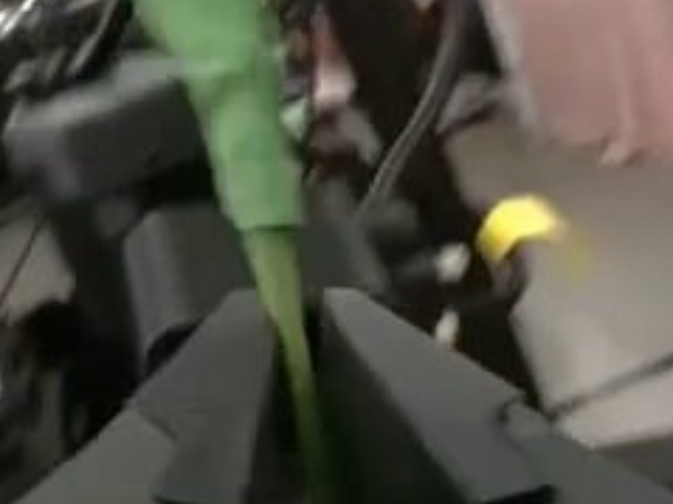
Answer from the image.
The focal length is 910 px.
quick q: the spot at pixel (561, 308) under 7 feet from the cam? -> no
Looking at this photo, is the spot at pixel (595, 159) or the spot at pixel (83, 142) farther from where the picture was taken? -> spot at pixel (595, 159)
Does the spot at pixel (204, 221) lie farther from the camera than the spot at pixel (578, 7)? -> no
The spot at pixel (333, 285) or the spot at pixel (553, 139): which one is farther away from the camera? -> spot at pixel (553, 139)
